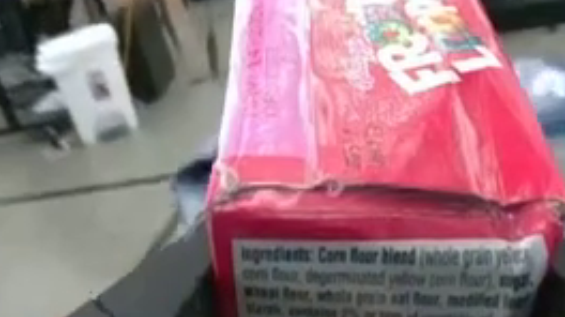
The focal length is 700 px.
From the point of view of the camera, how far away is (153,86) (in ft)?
14.887

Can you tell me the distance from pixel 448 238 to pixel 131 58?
15.056 ft

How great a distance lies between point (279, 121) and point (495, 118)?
2.9cm

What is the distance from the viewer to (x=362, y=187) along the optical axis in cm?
8.3

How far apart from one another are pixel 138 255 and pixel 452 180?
9.125ft

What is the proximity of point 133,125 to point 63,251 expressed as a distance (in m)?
1.346

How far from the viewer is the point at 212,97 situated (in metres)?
4.310

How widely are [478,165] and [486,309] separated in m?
0.018

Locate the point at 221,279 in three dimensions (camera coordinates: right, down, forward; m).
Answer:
(-0.007, 0.014, 0.084)

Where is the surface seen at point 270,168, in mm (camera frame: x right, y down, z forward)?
(-1, 1, 86)

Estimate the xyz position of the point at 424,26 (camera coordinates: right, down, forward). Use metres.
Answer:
(0.022, -0.021, 0.106)

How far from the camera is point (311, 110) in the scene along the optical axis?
9.4 centimetres

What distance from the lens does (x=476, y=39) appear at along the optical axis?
0.103 m

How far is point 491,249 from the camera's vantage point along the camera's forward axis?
0.265ft

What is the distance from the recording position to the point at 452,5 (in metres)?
0.110

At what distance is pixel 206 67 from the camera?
483.7 centimetres

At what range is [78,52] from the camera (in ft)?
13.088

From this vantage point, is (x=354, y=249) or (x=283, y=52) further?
(x=283, y=52)

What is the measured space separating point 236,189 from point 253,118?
0.013 meters
